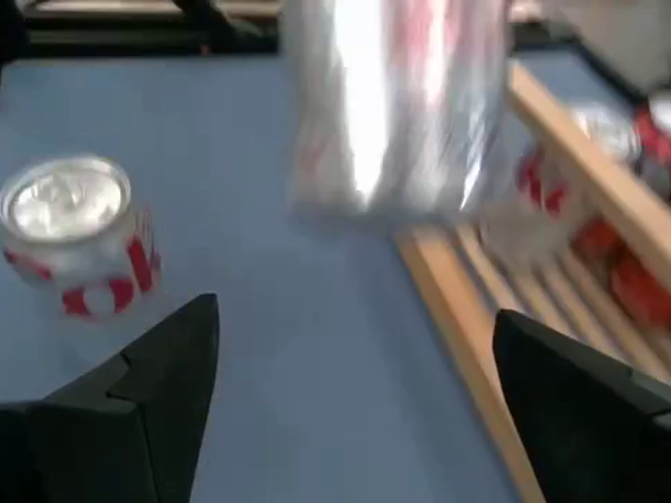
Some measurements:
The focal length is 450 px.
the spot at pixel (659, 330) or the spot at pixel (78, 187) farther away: the spot at pixel (659, 330)
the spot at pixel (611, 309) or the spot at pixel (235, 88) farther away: the spot at pixel (235, 88)
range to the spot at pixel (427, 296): 33 centimetres
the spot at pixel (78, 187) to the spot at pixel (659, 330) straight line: 40 centimetres
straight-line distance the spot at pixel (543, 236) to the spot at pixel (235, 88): 34 centimetres
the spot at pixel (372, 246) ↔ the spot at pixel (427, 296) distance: 6 centimetres
